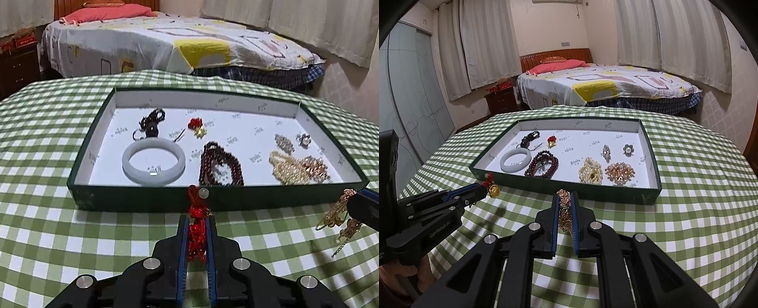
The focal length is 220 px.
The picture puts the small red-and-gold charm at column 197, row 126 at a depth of 295 mm.
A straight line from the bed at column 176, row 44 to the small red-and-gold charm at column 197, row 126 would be 344 mm long.
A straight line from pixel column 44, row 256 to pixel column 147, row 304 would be 135 mm long.
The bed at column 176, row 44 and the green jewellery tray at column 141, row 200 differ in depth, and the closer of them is the green jewellery tray.
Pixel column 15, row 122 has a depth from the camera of 290 mm.
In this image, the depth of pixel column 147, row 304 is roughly 60 mm.
